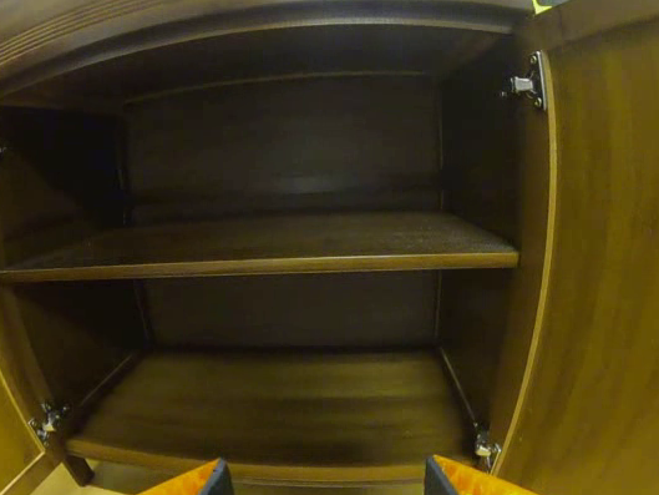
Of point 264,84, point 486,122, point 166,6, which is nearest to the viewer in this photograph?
point 166,6

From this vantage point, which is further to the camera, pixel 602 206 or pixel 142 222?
pixel 142 222

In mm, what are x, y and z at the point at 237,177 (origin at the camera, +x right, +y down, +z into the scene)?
(-138, -122, 584)

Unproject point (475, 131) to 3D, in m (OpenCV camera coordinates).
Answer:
(0.160, -0.149, 0.404)

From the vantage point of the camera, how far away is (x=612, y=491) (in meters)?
0.151

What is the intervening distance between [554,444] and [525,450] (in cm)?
5.1

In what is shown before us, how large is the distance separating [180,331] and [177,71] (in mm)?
494

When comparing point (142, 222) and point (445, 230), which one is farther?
point (142, 222)

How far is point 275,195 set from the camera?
58.8 centimetres

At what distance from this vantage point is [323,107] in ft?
1.818

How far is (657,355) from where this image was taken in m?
0.147

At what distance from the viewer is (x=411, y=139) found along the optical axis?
56.0cm

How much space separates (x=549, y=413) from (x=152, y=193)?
0.619 meters

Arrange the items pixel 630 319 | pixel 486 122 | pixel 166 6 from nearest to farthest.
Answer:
pixel 630 319 < pixel 166 6 < pixel 486 122

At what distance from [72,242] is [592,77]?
1.894 ft

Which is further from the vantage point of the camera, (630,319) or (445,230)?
(445,230)

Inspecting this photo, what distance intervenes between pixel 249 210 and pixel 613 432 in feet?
1.803

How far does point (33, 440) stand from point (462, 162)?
25.26 inches

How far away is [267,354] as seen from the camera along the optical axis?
647mm

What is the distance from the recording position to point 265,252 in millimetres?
330

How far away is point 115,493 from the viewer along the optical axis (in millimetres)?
391

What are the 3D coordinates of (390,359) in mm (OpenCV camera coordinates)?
(100, 205, 616)

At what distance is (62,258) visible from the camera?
35.8 centimetres
